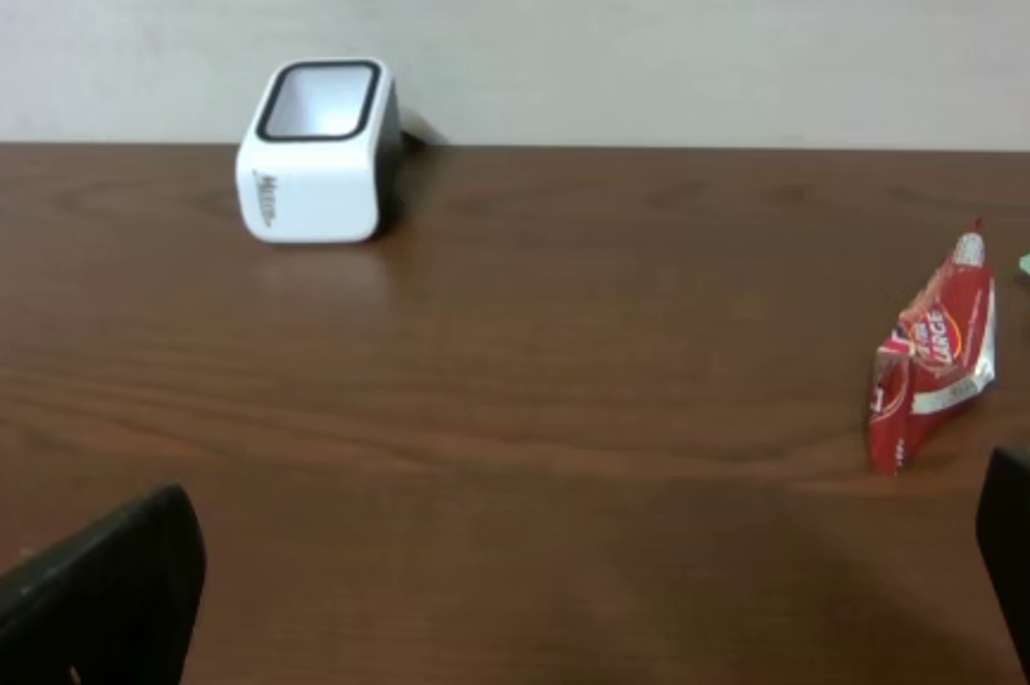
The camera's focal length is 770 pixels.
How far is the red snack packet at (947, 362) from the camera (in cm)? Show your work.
Actual size ≈ 4.7 cm
Edge pixels: (897, 323), (981, 389)
Size in pixels = √((981 − 897)² + (389 − 323)²) = 107 px
Depth = focal length × actual size / size in pixels = 770 × 4.7 / 107 = 33.8 cm
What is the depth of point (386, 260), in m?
0.476
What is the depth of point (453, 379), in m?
0.378
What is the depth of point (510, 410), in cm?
35.8
